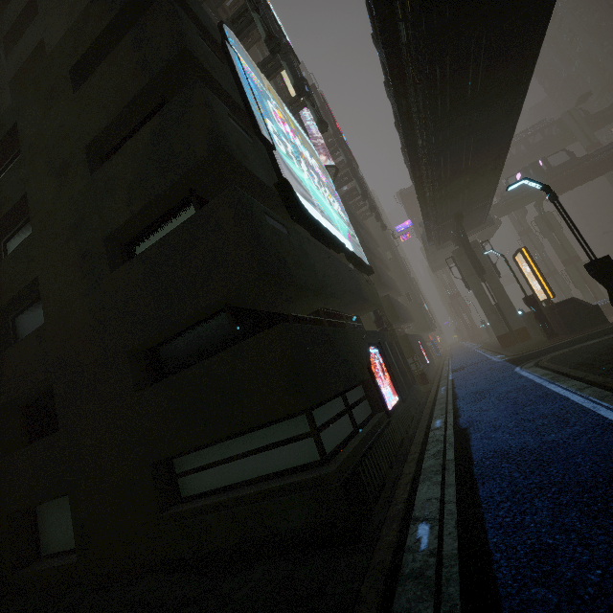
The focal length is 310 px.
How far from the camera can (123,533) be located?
6.55 metres

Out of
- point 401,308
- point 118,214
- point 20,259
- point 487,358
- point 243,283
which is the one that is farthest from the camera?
point 401,308

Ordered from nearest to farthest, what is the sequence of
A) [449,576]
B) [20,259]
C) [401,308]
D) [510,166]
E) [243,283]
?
[449,576] → [243,283] → [20,259] → [401,308] → [510,166]

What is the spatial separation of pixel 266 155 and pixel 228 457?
8.15 meters

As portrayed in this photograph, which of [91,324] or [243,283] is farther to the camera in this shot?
[91,324]

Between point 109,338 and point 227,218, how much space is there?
419 cm

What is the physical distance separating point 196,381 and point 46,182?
833cm

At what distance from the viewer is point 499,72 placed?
39.4 feet

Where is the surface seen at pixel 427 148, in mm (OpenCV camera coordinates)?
(5945, -7731, 15039)

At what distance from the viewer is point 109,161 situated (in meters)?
7.98

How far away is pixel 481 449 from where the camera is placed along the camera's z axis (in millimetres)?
6309

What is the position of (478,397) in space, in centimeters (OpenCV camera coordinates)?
(624, 329, 1113)

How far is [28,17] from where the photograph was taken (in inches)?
578

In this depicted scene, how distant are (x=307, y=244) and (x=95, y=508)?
8278 mm

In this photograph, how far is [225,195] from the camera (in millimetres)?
6195

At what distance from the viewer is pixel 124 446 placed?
22.2 ft

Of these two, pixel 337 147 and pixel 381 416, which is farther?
pixel 337 147

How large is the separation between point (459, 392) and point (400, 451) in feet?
22.5

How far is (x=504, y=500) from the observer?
4.27m

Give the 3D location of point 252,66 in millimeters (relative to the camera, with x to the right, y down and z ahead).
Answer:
(-2083, -9235, 11797)

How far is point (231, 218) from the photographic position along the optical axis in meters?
6.08

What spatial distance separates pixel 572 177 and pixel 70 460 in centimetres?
6045

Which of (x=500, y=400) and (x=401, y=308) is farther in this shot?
(x=401, y=308)
